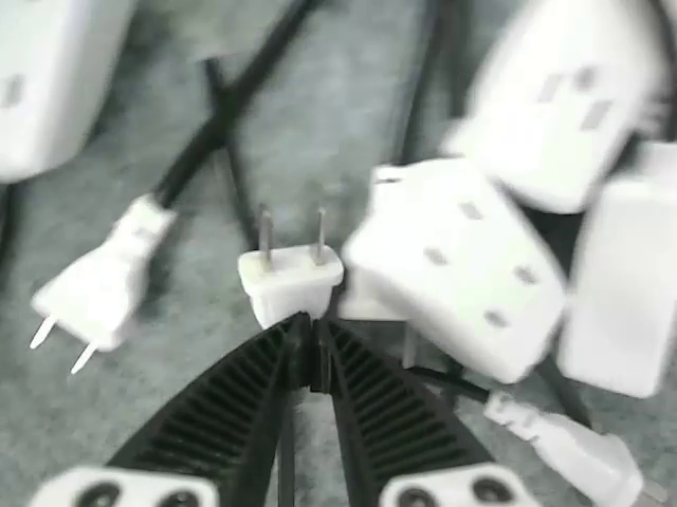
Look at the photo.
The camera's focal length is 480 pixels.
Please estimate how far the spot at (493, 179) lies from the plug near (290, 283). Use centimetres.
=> Just about 5.3 centimetres.
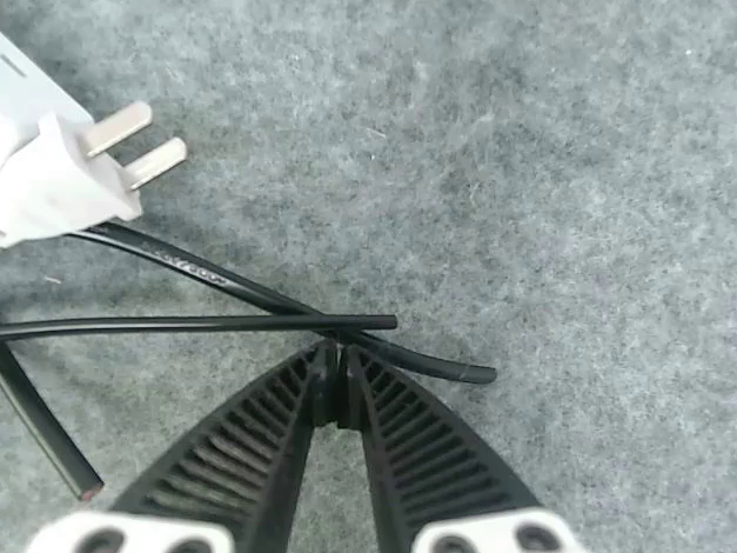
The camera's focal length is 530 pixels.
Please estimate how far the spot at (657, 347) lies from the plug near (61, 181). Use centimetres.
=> Just about 15.1 centimetres.
